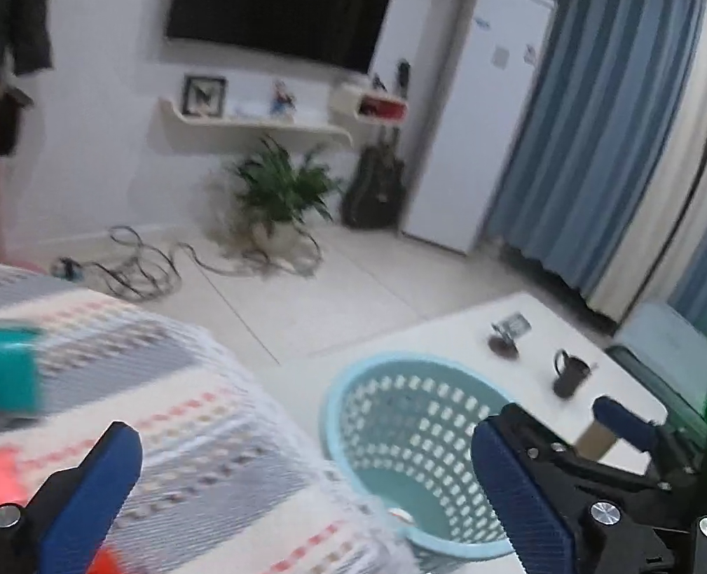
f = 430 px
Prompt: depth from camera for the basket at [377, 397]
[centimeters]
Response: 50.1 cm.

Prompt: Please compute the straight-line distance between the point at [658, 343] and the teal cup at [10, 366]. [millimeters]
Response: approx 1829 mm

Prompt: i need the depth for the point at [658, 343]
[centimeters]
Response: Its depth is about 136.3 cm.

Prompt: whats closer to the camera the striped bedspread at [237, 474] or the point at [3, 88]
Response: I'd say the striped bedspread at [237, 474].

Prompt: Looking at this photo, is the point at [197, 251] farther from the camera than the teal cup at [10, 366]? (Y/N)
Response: Y

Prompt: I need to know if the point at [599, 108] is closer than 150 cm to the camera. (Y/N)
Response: N

